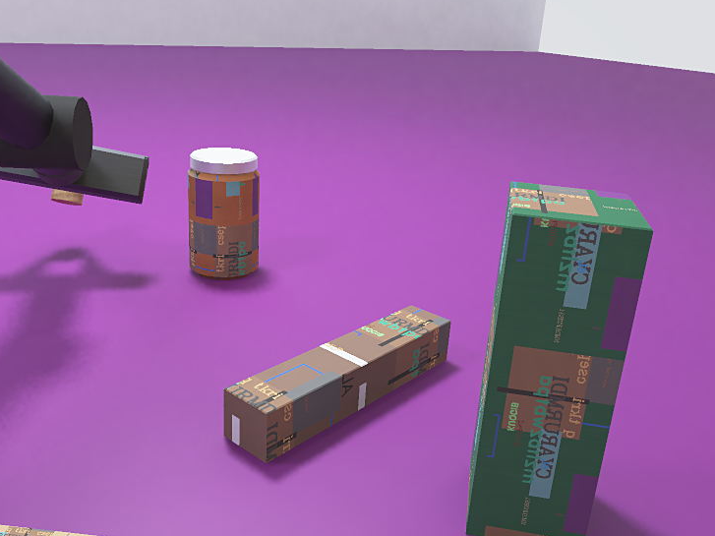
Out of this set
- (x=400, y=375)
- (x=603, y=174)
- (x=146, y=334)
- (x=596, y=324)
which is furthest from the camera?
(x=603, y=174)

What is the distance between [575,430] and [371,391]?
0.19 m

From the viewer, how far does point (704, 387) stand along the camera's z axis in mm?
603

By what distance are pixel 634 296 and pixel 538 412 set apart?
0.08 m

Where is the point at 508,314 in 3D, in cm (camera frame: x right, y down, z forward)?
(7.9, 2.4, 36.5)

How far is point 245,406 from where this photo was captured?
1.541 ft

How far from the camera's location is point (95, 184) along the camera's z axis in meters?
0.70

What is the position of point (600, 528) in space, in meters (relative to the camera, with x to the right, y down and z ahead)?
(0.149, 0.160, 0.430)

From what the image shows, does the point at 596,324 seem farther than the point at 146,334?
No

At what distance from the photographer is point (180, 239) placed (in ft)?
2.87

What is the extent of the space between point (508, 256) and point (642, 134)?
1.76 m

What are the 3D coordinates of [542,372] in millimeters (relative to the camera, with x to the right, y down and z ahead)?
(98, 55, 373)

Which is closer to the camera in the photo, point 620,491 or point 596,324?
point 596,324

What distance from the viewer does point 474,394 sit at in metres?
0.57

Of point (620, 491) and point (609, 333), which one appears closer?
point (609, 333)

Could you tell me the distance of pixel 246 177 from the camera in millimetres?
729

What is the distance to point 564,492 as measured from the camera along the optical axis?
1.297ft

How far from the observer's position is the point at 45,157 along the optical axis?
0.56 m

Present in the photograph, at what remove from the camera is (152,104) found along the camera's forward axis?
1.83m

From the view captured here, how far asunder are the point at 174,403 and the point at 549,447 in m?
0.28

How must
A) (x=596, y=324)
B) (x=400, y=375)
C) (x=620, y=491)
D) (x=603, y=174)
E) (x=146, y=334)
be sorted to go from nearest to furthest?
1. (x=596, y=324)
2. (x=620, y=491)
3. (x=400, y=375)
4. (x=146, y=334)
5. (x=603, y=174)

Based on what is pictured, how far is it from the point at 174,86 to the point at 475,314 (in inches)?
68.44

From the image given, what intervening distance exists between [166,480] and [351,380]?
0.14m
